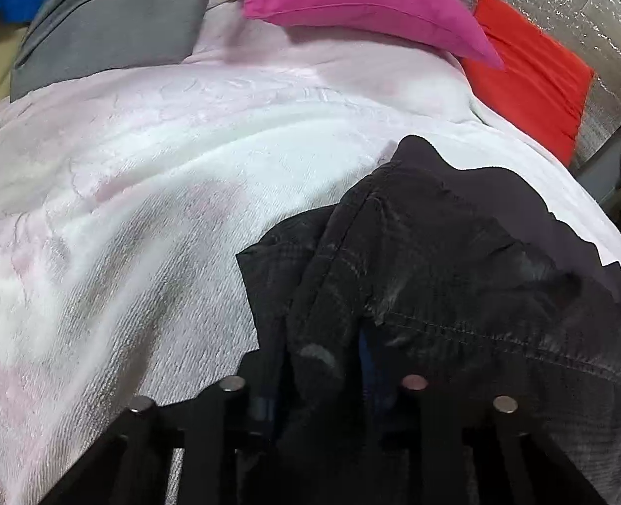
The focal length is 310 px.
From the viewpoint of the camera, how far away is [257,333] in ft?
0.475

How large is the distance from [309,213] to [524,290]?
5.22 inches

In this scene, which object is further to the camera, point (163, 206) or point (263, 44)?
point (263, 44)

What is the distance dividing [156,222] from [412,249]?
143 millimetres

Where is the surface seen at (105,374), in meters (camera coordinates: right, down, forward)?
(-0.097, 0.058, 0.111)

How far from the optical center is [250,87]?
28.1cm

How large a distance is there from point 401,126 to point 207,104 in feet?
0.703

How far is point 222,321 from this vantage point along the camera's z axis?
0.145 m

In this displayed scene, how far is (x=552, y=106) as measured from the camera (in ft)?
1.635

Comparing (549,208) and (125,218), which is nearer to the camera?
(125,218)

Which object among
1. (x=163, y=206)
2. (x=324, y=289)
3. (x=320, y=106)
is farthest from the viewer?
(x=320, y=106)

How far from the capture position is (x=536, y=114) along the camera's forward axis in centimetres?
50.4

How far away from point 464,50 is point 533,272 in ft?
1.208

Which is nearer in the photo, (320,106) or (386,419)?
(386,419)

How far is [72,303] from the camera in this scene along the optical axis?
12.2 centimetres

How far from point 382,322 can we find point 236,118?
0.201m

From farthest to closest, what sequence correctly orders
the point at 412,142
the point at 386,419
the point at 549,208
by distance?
1. the point at 549,208
2. the point at 412,142
3. the point at 386,419

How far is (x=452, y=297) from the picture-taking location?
0.431 ft

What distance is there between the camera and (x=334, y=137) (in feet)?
0.841

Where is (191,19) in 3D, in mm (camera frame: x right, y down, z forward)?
(-158, -301, 285)

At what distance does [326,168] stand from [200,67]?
22.2 centimetres

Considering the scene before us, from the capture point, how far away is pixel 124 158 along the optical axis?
0.181m

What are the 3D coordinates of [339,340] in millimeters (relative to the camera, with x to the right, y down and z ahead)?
(10, 31, 104)
